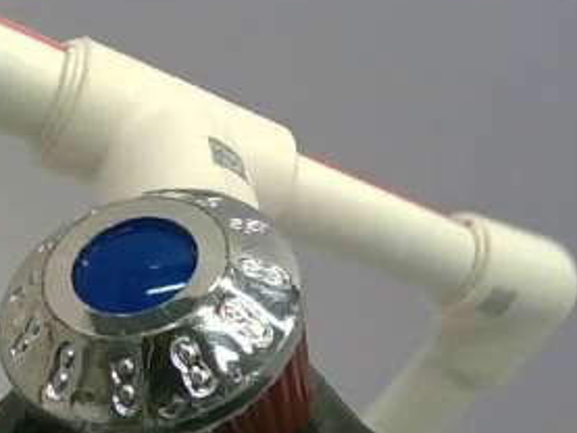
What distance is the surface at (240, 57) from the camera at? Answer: 20.7 inches
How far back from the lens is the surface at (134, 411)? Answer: 3.7 inches
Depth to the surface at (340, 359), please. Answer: 24.7 inches
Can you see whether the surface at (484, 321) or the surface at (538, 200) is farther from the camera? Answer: The surface at (538, 200)
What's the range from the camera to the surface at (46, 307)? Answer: 4.0 inches
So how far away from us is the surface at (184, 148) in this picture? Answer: 7.3 inches
